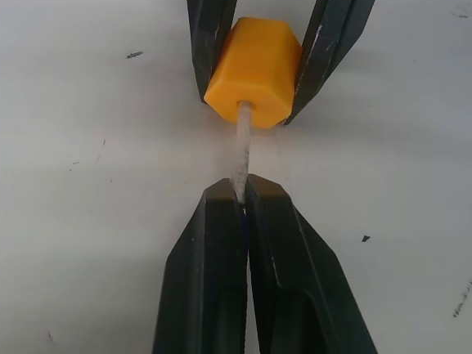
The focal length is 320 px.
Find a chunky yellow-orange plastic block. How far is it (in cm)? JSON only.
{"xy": [258, 63], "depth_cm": 10.8}
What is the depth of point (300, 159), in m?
0.122
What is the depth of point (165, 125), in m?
0.131
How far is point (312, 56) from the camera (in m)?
0.107
